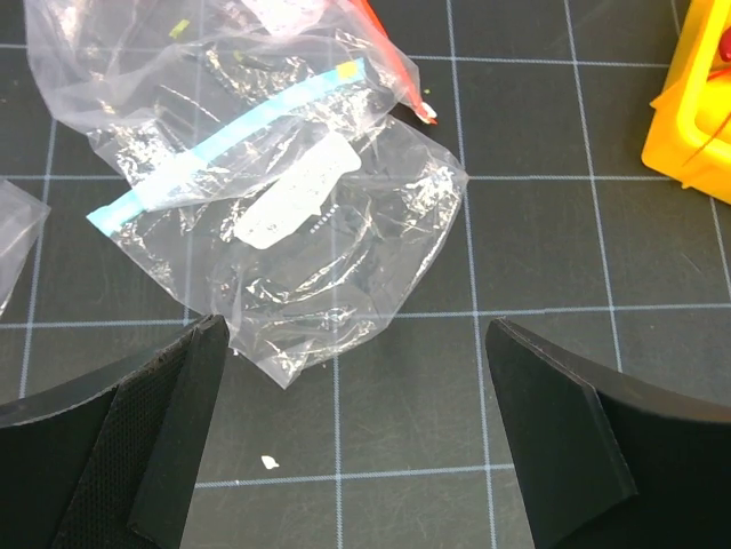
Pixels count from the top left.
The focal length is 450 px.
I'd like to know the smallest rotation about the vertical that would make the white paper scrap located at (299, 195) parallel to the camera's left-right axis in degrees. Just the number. 45
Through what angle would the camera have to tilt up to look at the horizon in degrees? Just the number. 77
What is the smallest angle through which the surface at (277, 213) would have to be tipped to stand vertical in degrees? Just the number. 87
